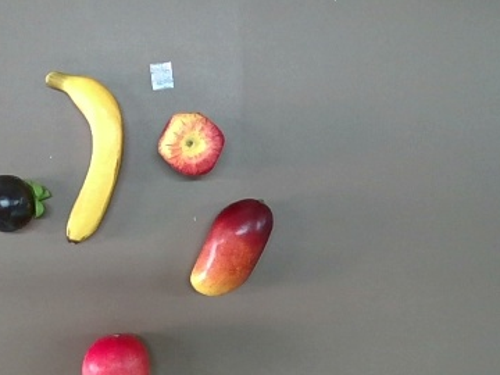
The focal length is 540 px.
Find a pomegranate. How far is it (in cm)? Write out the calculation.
Pixel: (115, 360)
Opposite edges: (82, 372), (149, 372)
Size in the image = 149 - 82 = 67 px
True size ~ 7.3 cm
Distance = focal length * true size / size in the image = 540 * 7.3 / 67 = 58.8 cm
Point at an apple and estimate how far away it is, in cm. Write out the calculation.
Pixel: (190, 142)
Opposite edges: (163, 129), (218, 157)
Size in the image = sqrt((218 - 163)**2 + (157 - 129)**2) = 62 px
True size ~ 6.4 cm
Distance = focal length * true size / size in the image = 540 * 6.4 / 62 = 55.7 cm
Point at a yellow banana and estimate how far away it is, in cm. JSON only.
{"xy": [88, 93], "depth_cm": 58.4}
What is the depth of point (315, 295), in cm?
64.4
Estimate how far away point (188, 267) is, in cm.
63.6
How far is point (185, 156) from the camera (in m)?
0.56
